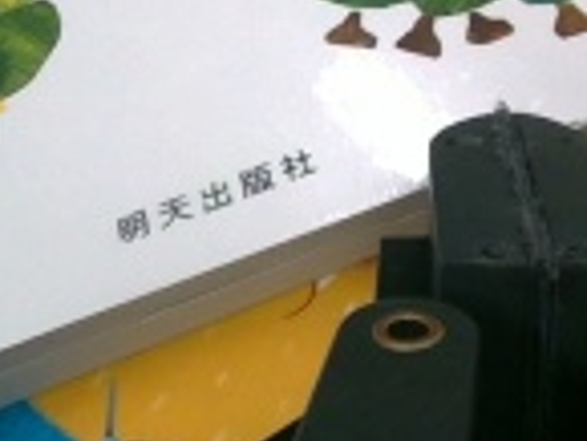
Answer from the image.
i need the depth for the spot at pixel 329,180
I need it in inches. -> 3.7
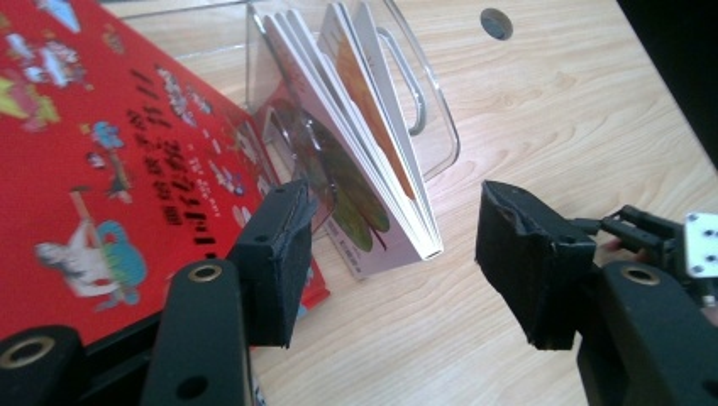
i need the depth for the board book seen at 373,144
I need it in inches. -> 8.6
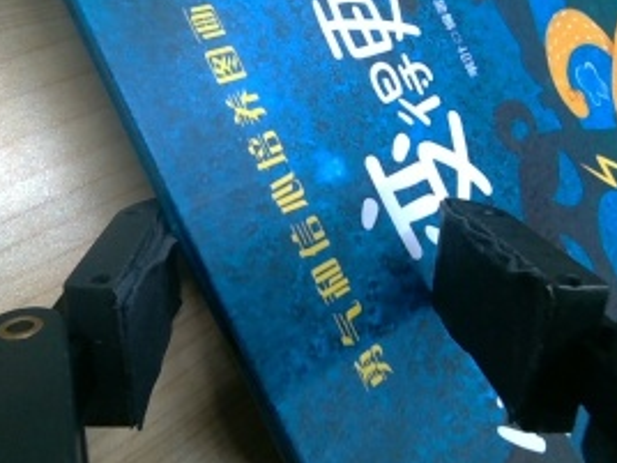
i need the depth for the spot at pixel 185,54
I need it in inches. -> 3.6
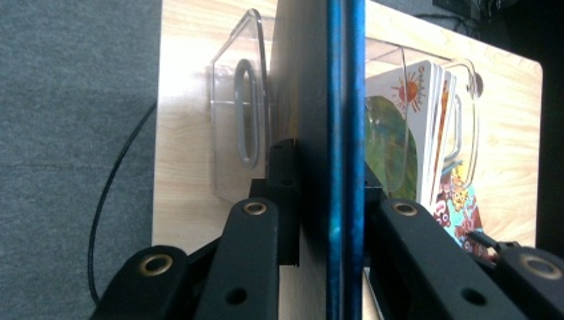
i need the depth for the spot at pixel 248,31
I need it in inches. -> 8.4
